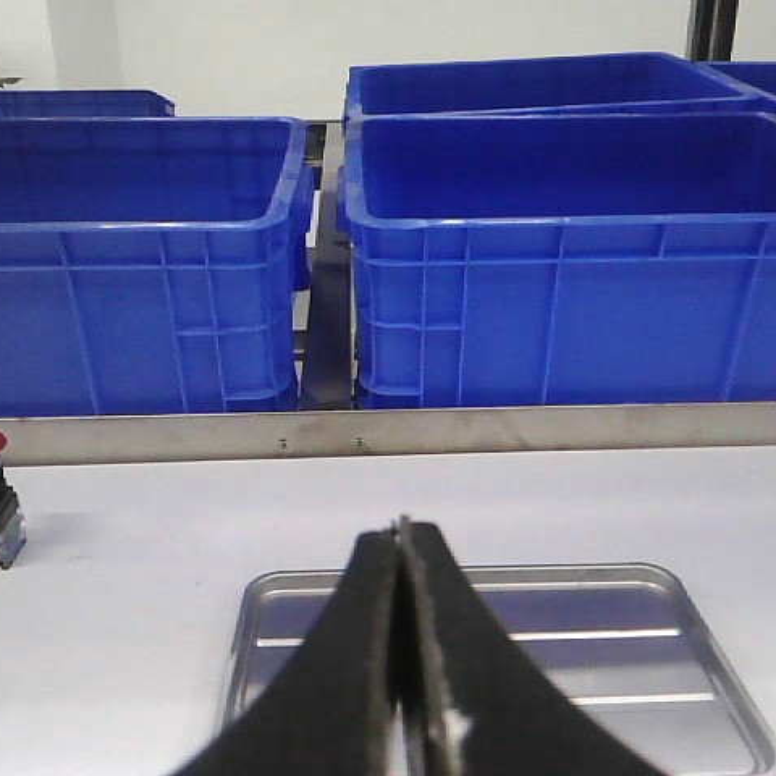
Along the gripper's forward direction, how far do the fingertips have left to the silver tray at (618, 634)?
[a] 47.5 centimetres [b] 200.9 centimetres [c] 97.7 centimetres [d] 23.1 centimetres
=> [d]
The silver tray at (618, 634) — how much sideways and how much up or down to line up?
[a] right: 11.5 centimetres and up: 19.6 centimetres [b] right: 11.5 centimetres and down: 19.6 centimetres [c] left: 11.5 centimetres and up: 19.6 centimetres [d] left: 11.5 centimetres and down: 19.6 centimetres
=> [b]
